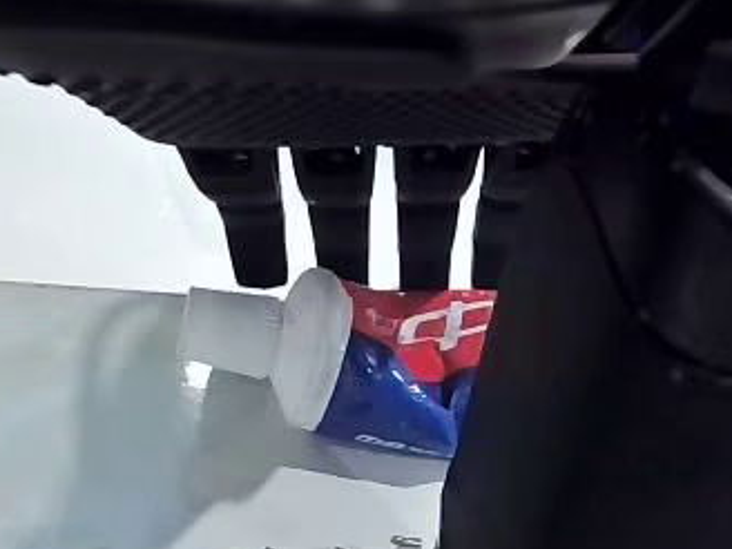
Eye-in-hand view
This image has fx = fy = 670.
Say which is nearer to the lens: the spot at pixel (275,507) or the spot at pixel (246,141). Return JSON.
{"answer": "spot at pixel (246,141)"}
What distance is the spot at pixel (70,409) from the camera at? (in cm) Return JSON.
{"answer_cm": 14.2}
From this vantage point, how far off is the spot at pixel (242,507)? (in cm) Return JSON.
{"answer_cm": 12.5}
